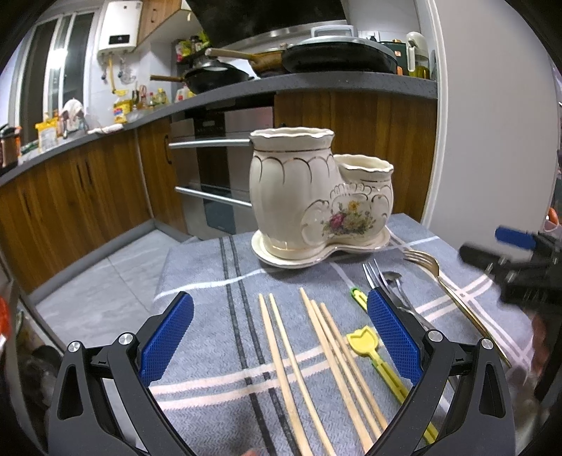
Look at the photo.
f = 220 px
Would you say the grey striped cloth at x=217, y=315 sits under 0.4 metres away from the camera? Answer: Yes.
For this photo, is the yellow tulip-ended pick at x=372, y=354 or the silver spoon at x=393, y=279 closer to the camera? Answer: The yellow tulip-ended pick.
Need depth of the gold fork at x=439, y=280 from the camera. Give it in meters. Answer: 0.214 metres.
Compare the depth of the counter at x=316, y=82 and the cream ceramic double-pot utensil holder at x=316, y=203; which is closer to the camera? Answer: The cream ceramic double-pot utensil holder.
How far from the camera would you say the floor at x=105, y=280 is? Give it in meters. Answer: 0.898 metres.
If you stretched a string from the silver spoon at x=393, y=279 straight to pixel x=219, y=81, how long would it be? Give it in meters. Answer: 1.160 metres.
Tell me whether pixel x=152, y=195 is closer to the camera than the oven at x=217, y=175. Answer: No.
